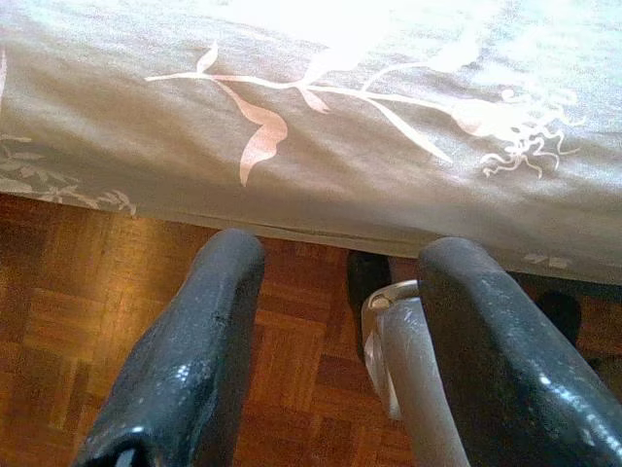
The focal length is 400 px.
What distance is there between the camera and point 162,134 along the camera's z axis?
0.767ft

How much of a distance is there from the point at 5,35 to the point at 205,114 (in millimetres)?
124

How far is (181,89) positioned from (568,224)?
23.7 cm

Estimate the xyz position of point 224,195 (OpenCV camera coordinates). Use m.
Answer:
(-0.059, -0.026, 0.255)

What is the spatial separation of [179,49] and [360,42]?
0.102 meters

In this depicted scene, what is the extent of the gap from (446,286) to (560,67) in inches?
7.63

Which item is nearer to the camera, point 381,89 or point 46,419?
point 381,89

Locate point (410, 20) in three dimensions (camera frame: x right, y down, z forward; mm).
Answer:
(53, -118, 216)

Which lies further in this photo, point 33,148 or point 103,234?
point 103,234

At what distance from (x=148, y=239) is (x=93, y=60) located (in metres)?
0.508

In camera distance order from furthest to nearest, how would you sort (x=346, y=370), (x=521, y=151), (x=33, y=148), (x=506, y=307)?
(x=346, y=370) > (x=33, y=148) > (x=521, y=151) > (x=506, y=307)

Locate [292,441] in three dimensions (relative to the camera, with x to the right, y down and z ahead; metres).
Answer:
(-0.041, 0.365, 0.698)

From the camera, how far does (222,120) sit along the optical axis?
0.228m

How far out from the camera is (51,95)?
231 millimetres

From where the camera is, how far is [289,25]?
219 millimetres

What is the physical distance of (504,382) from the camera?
0.203 ft

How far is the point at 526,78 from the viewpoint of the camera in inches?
8.43

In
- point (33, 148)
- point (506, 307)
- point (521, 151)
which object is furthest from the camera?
point (33, 148)

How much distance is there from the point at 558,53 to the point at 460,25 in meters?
0.055

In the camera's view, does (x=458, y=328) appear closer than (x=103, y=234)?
Yes

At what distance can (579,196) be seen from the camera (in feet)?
0.720

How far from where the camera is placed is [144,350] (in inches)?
2.36

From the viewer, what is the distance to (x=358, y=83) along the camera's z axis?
218mm
